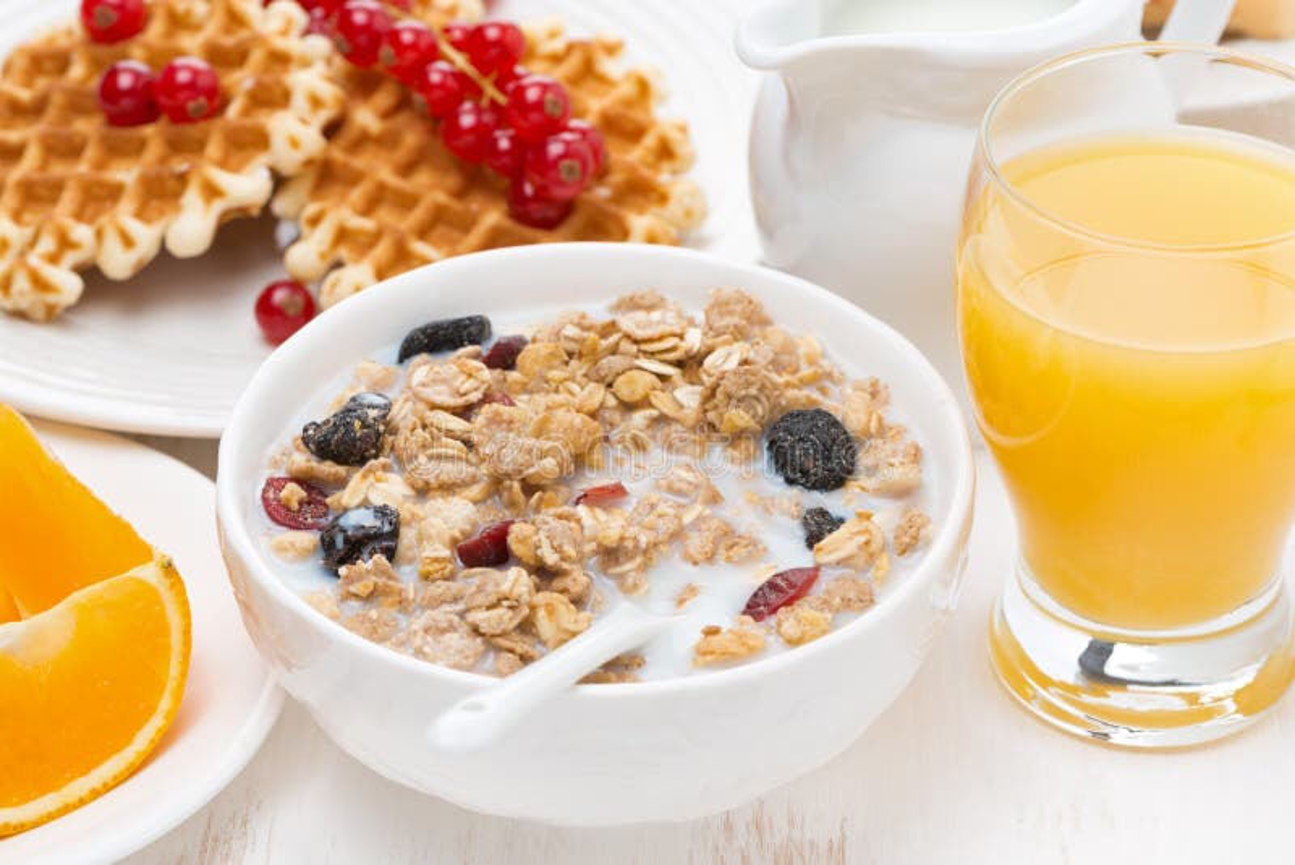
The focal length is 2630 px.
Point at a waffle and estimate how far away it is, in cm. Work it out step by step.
Position in the image: (462, 201)
Opposite edges: (277, 214), (685, 133)
Span in pixels = √((685 - 277)² + (214 - 133)²) = 416 px
Physical span ≈ 10.3 cm
Distance from the camera = focal length × physical span / span in pixels = 2630 × 10.3 / 416 = 65.1 cm
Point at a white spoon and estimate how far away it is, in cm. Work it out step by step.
Position in the image: (541, 679)
Opposite edges: (434, 744), (677, 617)
Span in pixels = √((677 - 434)² + (744 - 617)²) = 274 px
Physical span ≈ 4.6 cm
Distance from the camera = focal length × physical span / span in pixels = 2630 × 4.6 / 274 = 44.2 cm
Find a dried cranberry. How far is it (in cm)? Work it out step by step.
Position in the image: (781, 592)
Opposite edges: (743, 614), (818, 569)
Span in pixels = √((818 - 743)² + (614 - 569)²) = 87 px
Physical span ≈ 1.6 cm
Distance from the camera = focal length × physical span / span in pixels = 2630 × 1.6 / 87 = 48.4 cm
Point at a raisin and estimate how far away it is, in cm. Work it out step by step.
Position in the image: (444, 336)
Opposite edges: (400, 349), (489, 324)
Span in pixels = √((489 - 400)² + (349 - 324)²) = 92 px
Physical span ≈ 1.9 cm
Distance from the camera = focal length × physical span / span in pixels = 2630 × 1.9 / 92 = 54.3 cm
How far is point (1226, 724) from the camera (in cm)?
52.0
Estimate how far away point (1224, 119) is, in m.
0.52
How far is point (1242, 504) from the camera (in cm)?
49.5
